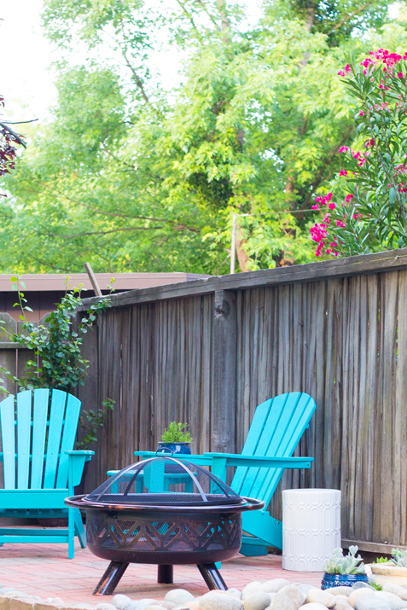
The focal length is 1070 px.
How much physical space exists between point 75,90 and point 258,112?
145 inches

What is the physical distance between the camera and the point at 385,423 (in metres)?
5.11

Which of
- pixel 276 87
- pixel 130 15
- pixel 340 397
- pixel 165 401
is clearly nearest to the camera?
pixel 340 397

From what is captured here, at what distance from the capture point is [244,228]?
1611cm

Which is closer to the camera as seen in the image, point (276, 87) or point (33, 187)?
point (276, 87)

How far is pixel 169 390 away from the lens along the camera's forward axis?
6940 millimetres

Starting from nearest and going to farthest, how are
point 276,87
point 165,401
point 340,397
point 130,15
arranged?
1. point 340,397
2. point 165,401
3. point 276,87
4. point 130,15

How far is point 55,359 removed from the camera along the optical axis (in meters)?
7.57

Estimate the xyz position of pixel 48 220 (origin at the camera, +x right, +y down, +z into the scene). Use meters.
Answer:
(-2.56, -1.39, 17.60)

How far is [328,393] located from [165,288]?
1.74 meters

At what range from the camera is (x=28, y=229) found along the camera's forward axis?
1751cm

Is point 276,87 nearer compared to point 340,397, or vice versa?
point 340,397

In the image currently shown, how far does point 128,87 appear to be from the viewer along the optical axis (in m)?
17.8

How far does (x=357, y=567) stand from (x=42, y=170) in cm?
1445

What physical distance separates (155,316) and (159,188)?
10.4 metres

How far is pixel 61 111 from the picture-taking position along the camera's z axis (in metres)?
17.9

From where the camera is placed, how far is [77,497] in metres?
4.51

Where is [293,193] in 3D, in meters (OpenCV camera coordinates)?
(1.34, -1.68, 16.39)

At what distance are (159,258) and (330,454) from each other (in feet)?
41.2

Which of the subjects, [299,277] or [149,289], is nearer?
[299,277]

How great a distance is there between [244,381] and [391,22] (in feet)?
36.9

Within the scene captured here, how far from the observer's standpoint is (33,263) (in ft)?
59.4

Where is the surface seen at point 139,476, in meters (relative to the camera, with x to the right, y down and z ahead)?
(-0.37, 0.98, 6.09)
